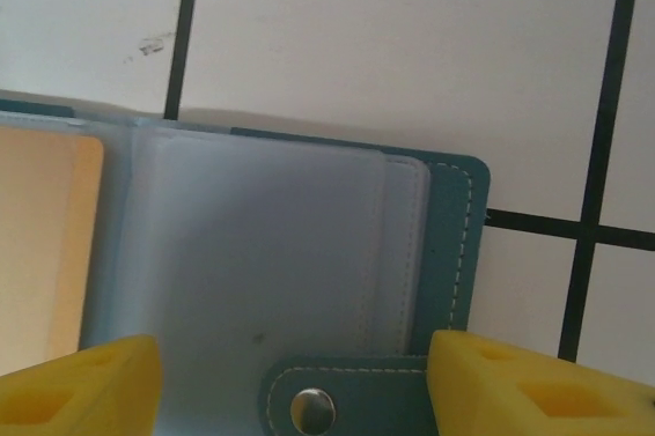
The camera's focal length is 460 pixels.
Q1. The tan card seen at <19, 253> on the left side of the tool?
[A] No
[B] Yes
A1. B

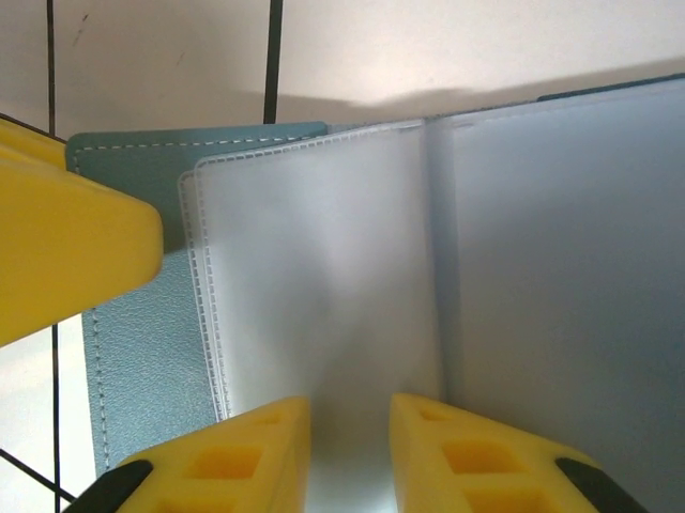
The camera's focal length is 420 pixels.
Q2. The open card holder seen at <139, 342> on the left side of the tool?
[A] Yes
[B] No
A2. A

